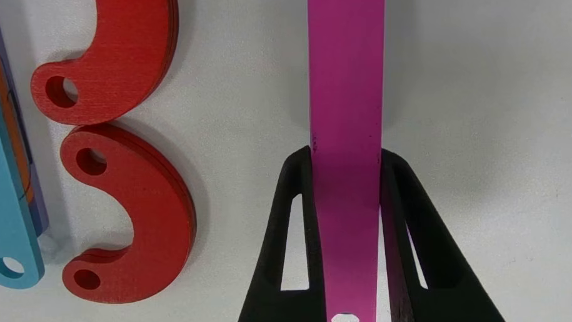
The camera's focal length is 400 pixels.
How far away from the viewer does pixel (117,248) sit?

15.7 centimeters

What is the distance between the camera and pixel (77,311)?

17.2 centimeters

Depth of pixel (442,311) from the viewer?

7.2 centimeters

the depth at pixel (453,291)?

7.5 centimeters

How far back from the lens is pixel (10,184)?

13.6 centimeters

